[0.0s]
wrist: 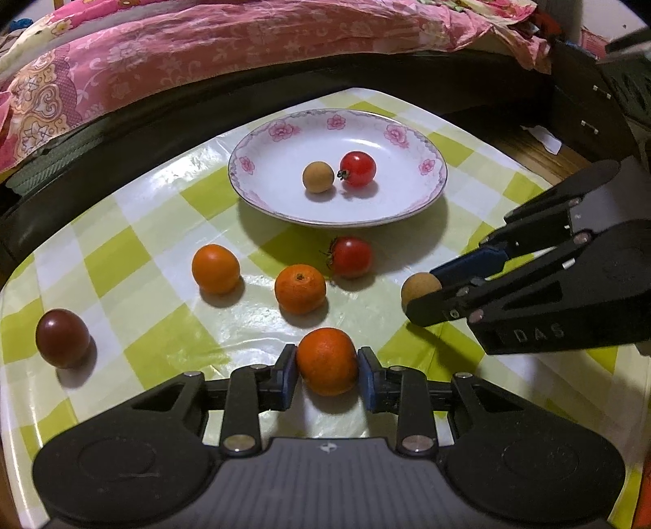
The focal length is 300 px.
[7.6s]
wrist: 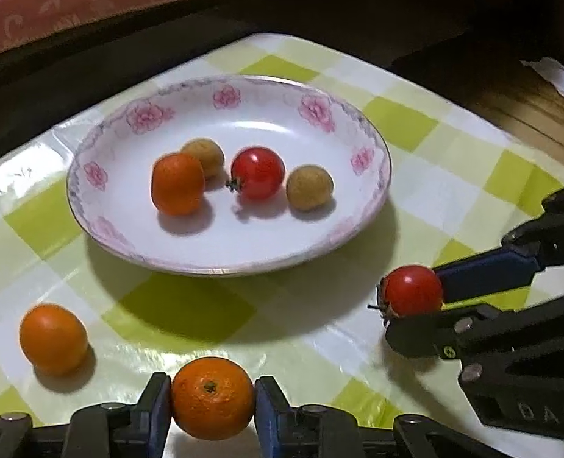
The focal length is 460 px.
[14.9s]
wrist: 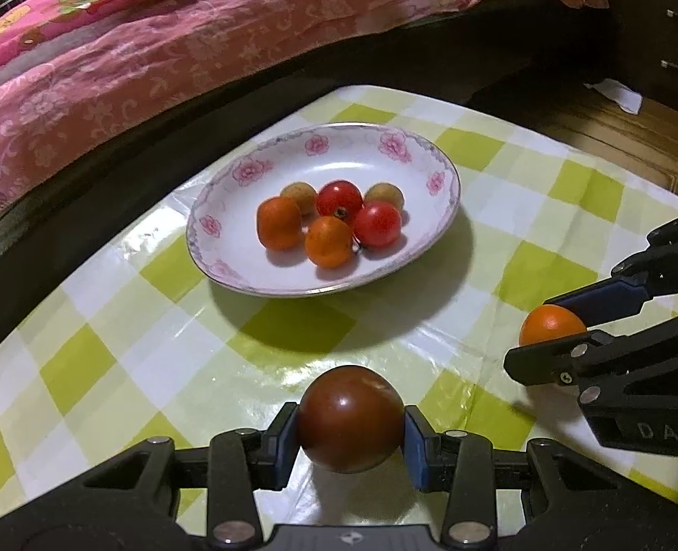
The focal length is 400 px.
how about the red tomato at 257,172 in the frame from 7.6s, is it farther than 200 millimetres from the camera yes
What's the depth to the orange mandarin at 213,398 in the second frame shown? The depth of the orange mandarin at 213,398 in the second frame shown is 134 millimetres.
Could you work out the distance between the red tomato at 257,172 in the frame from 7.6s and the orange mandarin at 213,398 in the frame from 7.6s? A string stretched from the red tomato at 257,172 in the frame from 7.6s to the orange mandarin at 213,398 in the frame from 7.6s would measure 141 millimetres.
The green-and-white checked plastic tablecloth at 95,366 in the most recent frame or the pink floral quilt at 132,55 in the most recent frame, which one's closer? Of the pink floral quilt at 132,55 in the most recent frame and the green-and-white checked plastic tablecloth at 95,366 in the most recent frame, the camera is closer to the green-and-white checked plastic tablecloth.
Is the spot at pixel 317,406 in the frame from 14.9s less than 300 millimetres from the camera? yes
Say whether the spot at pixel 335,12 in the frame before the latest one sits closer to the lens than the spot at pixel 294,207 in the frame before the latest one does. no
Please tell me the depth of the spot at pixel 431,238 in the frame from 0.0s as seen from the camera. The spot at pixel 431,238 in the frame from 0.0s sits 226 millimetres from the camera.
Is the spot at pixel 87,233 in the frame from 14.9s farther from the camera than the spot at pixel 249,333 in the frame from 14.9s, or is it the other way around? In terms of distance to the camera, between the spot at pixel 87,233 in the frame from 14.9s and the spot at pixel 249,333 in the frame from 14.9s the larger belongs to the spot at pixel 87,233 in the frame from 14.9s.
